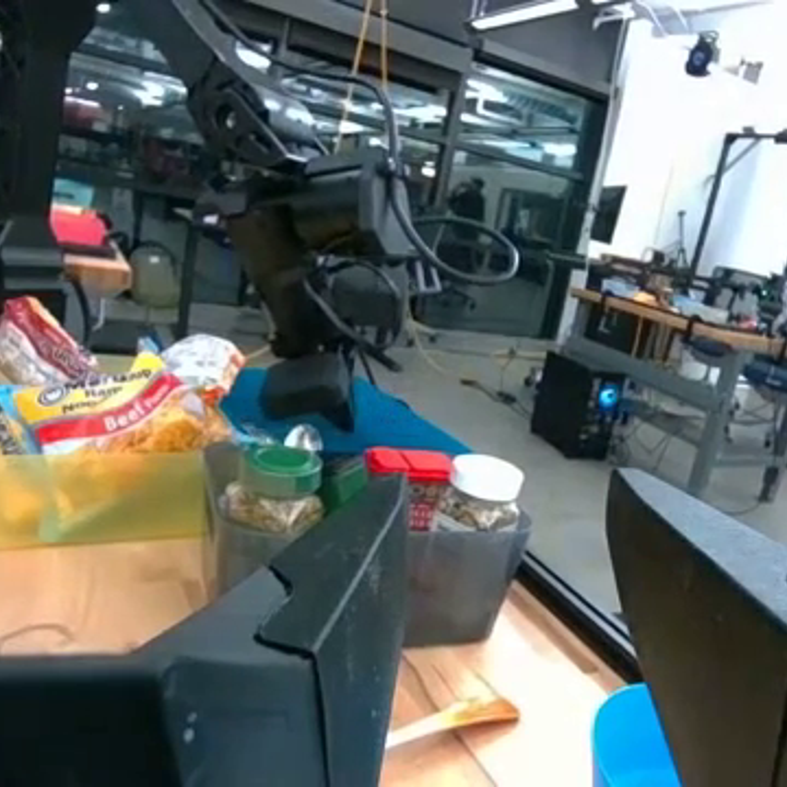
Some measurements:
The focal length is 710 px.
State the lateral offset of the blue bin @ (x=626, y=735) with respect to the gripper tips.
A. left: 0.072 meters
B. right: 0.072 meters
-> B.
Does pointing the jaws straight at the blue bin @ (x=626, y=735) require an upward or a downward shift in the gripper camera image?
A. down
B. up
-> A.
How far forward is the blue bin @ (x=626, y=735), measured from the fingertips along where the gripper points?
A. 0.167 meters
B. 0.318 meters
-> A.
